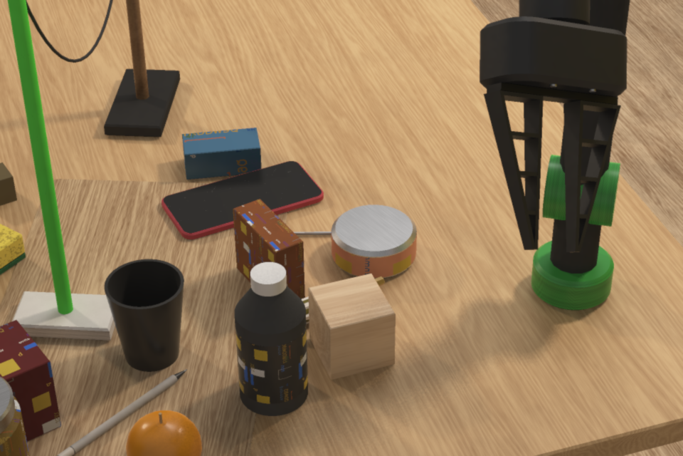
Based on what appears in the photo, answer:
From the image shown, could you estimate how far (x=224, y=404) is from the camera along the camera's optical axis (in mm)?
1287

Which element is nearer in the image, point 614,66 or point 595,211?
point 614,66

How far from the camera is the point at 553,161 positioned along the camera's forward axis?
1335 mm

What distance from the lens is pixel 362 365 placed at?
1314 millimetres

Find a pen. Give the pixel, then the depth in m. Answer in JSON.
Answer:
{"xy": [121, 415], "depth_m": 1.267}

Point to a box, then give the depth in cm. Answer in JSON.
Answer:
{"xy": [221, 153], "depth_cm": 155.5}

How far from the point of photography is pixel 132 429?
3.920ft

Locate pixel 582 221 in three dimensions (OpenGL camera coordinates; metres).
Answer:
(0.167, 0.004, -1.005)

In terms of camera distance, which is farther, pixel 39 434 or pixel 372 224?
pixel 372 224

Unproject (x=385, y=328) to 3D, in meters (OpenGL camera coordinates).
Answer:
(0.039, -0.090, -1.298)

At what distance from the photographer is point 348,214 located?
1457mm

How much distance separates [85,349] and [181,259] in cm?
15.5

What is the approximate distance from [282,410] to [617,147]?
1.645m

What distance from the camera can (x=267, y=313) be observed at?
1.217 m

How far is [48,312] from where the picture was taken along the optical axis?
1.367m

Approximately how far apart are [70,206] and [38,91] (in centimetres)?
32.0

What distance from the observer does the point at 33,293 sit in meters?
1.390

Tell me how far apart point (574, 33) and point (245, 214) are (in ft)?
1.626

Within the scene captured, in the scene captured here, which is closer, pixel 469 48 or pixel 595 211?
pixel 595 211
